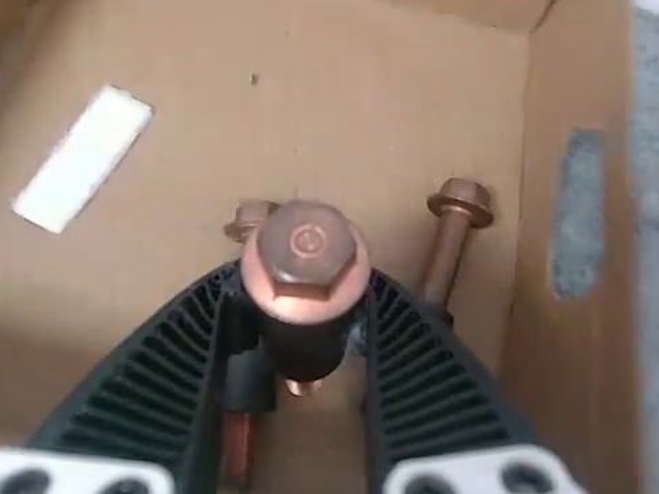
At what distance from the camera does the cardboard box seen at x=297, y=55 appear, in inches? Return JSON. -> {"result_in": 9}
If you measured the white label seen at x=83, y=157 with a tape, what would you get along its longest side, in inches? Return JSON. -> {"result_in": 2}
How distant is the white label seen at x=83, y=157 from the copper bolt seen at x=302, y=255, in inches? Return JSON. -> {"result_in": 5}
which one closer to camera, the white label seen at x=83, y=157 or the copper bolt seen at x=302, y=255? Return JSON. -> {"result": "copper bolt"}
